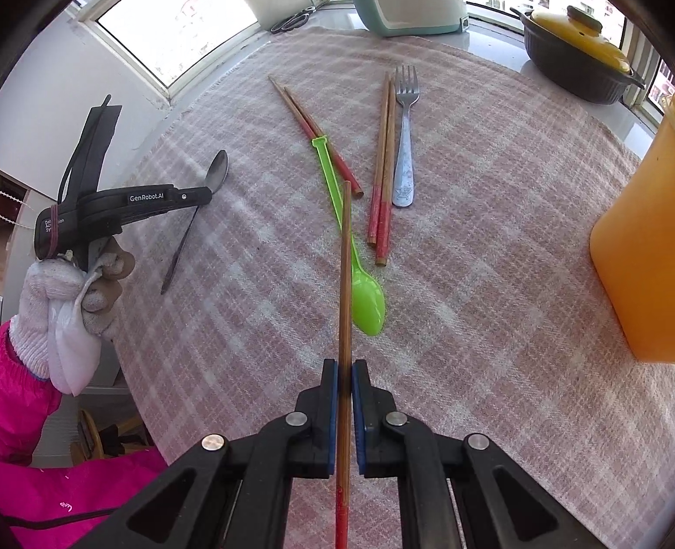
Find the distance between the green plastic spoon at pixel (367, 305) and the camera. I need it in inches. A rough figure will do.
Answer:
Depth: 7 in.
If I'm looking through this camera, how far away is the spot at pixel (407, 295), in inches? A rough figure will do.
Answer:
I'd say 7 in.
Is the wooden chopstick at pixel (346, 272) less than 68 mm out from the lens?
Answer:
no
